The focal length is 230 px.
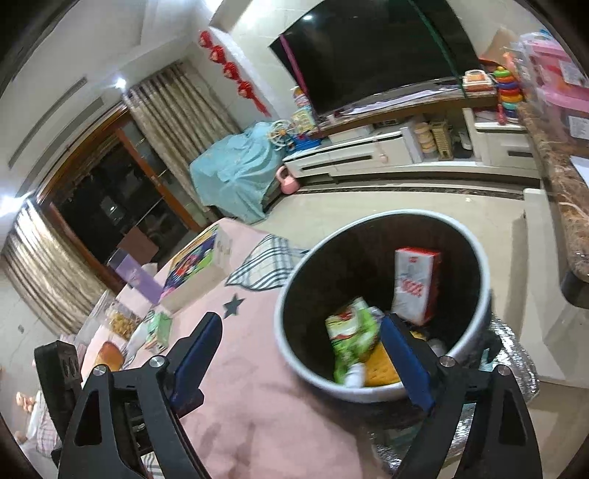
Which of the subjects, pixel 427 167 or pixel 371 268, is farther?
pixel 427 167

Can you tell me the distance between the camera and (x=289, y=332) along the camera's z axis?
0.678 ft

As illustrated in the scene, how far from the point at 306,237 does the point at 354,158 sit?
592 millimetres

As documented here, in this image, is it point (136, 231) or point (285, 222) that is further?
point (136, 231)

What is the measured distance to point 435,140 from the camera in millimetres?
918

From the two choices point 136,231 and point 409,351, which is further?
point 136,231

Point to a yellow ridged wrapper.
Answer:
(382,364)

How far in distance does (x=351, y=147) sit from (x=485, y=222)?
90.5 centimetres

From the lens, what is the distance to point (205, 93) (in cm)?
218.1

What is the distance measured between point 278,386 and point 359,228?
0.199 meters

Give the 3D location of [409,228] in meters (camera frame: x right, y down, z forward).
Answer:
(0.125, -0.028, 0.237)

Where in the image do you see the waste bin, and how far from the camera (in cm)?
[295,350], 18.6 cm

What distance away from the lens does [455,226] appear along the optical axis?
17.7 cm

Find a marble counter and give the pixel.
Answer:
(563, 191)

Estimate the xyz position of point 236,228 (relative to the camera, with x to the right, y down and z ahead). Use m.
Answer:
(-0.179, -0.070, 0.631)

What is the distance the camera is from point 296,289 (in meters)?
0.252

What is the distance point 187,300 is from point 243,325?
21.3 cm

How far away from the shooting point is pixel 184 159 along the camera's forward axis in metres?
2.279

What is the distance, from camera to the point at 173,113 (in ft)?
6.684

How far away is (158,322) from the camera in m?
0.386

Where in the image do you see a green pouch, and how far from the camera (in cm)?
(351, 332), 23.6 cm
